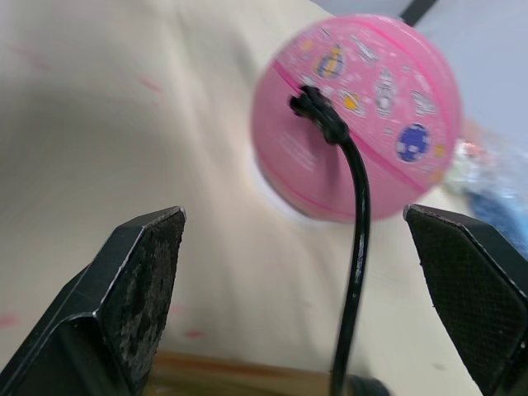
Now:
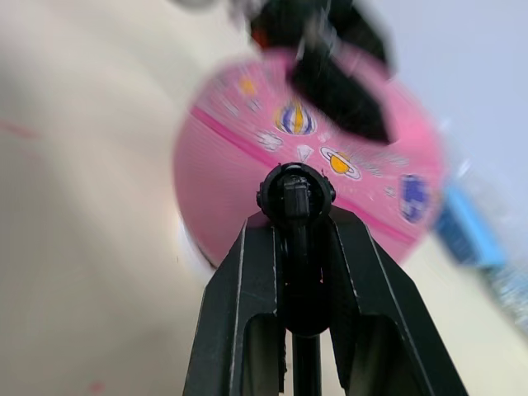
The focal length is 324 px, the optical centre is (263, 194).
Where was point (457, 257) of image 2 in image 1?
hidden
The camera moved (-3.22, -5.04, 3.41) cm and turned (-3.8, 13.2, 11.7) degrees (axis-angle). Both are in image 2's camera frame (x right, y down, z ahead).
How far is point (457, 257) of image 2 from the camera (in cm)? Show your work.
Same point in image 1: hidden, so can't triangulate
Estimated depth: about 47.7 cm
